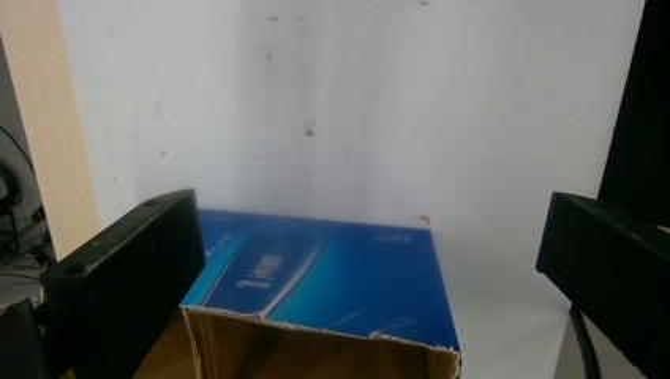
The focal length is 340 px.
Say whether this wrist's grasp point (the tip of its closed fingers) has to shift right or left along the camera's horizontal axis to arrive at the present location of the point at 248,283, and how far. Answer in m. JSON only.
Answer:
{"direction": "left", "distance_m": 0.066}

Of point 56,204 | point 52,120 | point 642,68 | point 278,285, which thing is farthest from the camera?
point 56,204

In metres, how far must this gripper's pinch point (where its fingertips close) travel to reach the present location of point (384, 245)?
0.181

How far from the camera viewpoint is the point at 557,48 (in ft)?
0.884

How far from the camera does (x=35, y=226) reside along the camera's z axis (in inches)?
48.06

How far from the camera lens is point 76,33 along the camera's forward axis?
1.071 feet

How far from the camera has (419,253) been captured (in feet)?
0.909

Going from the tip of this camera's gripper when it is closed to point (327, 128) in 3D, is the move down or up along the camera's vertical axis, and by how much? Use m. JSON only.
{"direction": "up", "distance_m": 0.064}

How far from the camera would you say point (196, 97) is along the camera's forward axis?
0.326 meters

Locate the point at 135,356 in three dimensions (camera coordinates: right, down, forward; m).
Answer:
(-0.041, 0.034, 0.070)

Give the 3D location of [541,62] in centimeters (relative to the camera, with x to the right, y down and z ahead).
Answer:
(16.5, -10.3, 27.4)

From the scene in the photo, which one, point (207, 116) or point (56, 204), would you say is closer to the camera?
point (207, 116)

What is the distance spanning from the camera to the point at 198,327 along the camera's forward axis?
0.207 metres

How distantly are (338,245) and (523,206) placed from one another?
0.171 m

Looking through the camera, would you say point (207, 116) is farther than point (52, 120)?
No

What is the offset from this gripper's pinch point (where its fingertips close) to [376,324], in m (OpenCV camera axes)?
(0.013, 0.067, 0.075)

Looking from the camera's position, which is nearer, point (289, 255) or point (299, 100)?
point (289, 255)

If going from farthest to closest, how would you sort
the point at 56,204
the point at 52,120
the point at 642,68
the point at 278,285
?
1. the point at 56,204
2. the point at 52,120
3. the point at 642,68
4. the point at 278,285

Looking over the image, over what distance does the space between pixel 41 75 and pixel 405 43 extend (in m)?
0.374

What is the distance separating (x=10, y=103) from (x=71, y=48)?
43.88 inches

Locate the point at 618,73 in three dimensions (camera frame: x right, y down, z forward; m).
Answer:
(0.223, -0.092, 0.268)

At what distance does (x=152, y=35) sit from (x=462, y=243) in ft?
1.147

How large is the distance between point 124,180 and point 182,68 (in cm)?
14.0

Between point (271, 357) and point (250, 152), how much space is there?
0.185 metres

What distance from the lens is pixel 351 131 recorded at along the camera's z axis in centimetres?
31.2

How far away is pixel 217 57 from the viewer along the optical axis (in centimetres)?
31.3

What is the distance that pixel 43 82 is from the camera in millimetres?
360
